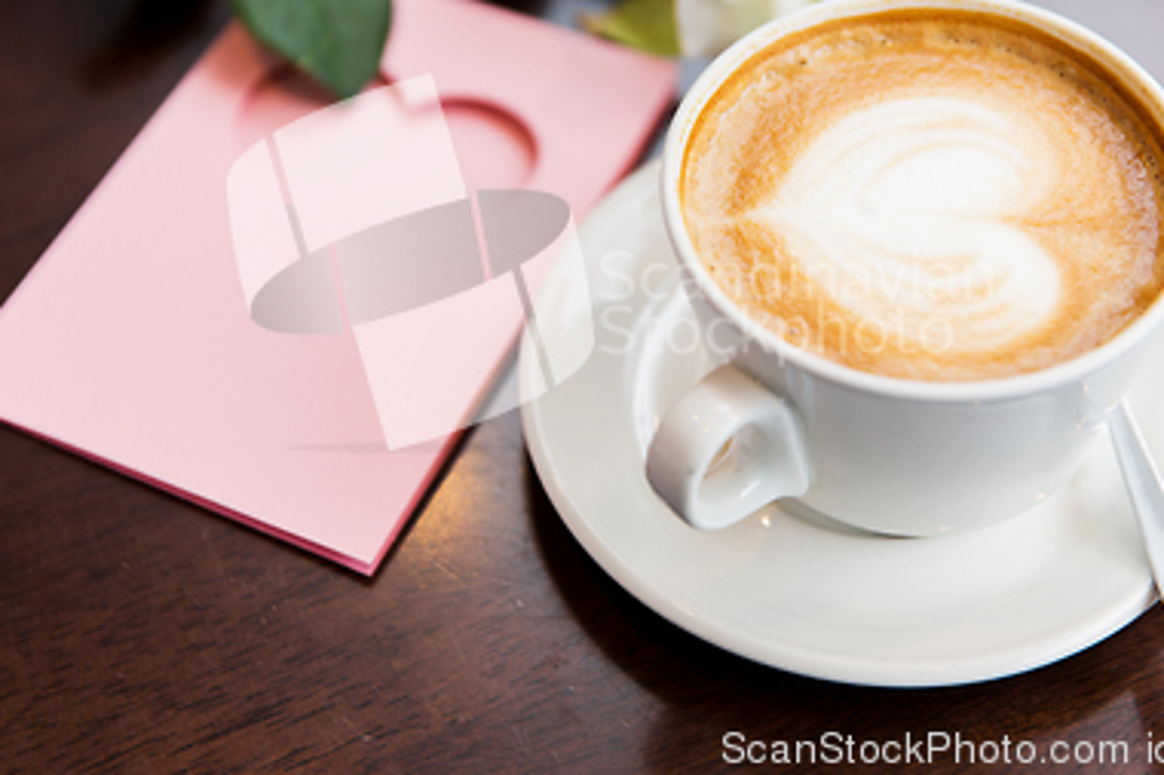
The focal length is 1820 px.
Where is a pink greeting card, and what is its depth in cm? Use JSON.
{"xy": [185, 310], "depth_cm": 40.1}
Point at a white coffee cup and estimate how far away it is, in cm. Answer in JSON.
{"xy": [886, 415], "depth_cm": 30.7}
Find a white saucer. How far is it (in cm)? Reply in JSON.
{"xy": [831, 565], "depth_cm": 34.2}
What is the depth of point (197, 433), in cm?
38.0
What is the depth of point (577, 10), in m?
0.457
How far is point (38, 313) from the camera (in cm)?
40.1
